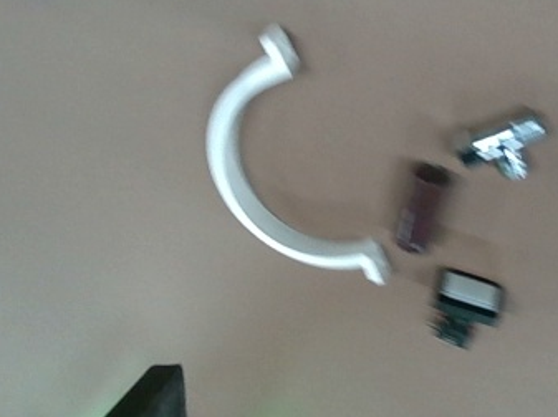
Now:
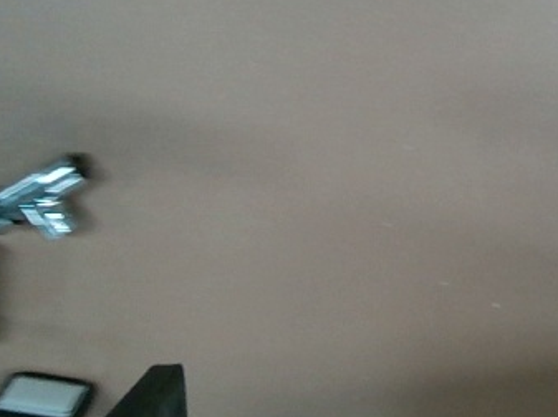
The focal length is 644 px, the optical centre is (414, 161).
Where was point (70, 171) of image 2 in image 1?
[535, 125]
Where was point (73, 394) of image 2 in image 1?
[491, 292]
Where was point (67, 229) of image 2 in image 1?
[521, 171]
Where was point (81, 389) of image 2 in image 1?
[495, 289]
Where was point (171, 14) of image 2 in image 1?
out of view
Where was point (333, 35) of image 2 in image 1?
out of view
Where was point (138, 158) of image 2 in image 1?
out of view
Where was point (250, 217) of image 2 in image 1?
out of view
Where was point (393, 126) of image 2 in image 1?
out of view
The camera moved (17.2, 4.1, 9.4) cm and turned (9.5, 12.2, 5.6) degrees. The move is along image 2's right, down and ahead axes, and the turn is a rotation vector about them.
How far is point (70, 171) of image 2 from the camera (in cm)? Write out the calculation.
Match in image 1: (535, 125)
Lens distortion: small
Corrected for the turn = (535, 125) rotated by (-9.5, -12.2, -5.6) degrees = (398, 227)
Shift in x = 398 - 70 = 328 px
Pixels from centre = 398 - 414 = -16 px
Depth = (focal length * move right - pixels from centre * move ahead) / shift = (644 * 17.2 - (-16) * 9.4) / 328 = (11076.8 - (-150.4)) / 328 = 11227.2 / 328 = 34.2 cm
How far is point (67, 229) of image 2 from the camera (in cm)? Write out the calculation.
Match in image 1: (521, 171)
Lens distortion: small
Corrected for the turn = (521, 171) rotated by (-9.5, -12.2, -5.6) degrees = (389, 275)
Shift in x = 389 - 67 = 322 px
Pixels from centre = 389 - 414 = -25 px
Depth = (focal length * move right - pixels from centre * move ahead) / shift = (644 * 17.2 - (-25) * 9.4) / 322 = (11076.8 - (-235)) / 322 = 11311.8 / 322 = 35.1 cm
